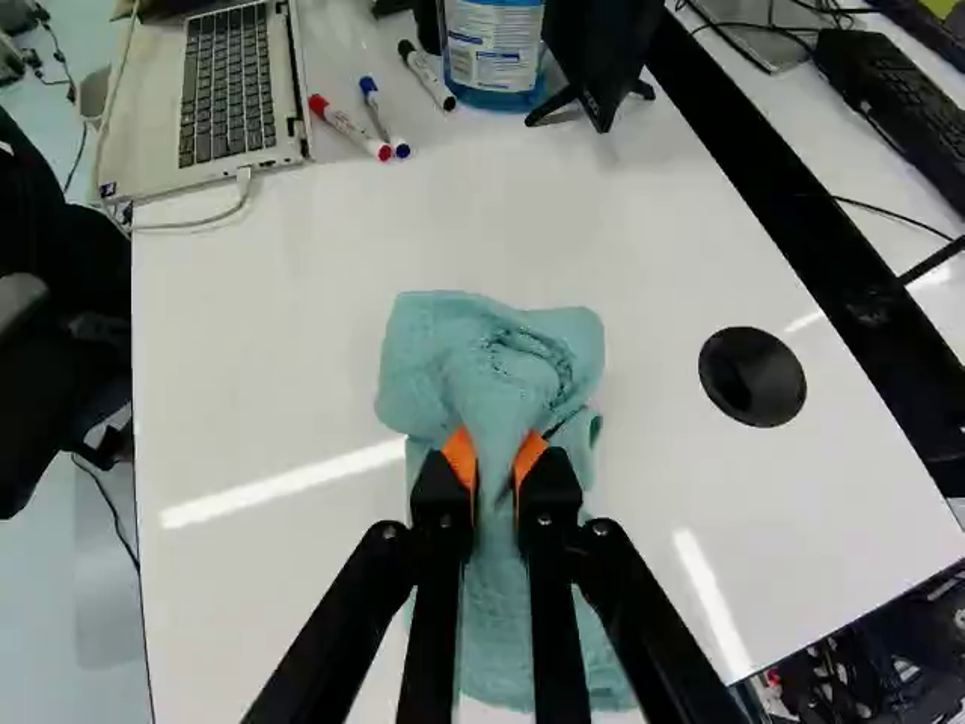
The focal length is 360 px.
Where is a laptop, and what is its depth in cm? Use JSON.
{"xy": [235, 91], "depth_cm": 39.3}
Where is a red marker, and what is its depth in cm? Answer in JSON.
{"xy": [347, 124], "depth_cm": 37.7}
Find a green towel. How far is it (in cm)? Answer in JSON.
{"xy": [490, 367], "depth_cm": 15.2}
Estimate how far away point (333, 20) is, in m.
0.460
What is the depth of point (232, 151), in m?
0.364
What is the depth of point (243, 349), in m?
0.307
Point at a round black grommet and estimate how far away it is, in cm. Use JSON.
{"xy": [750, 376], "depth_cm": 30.5}
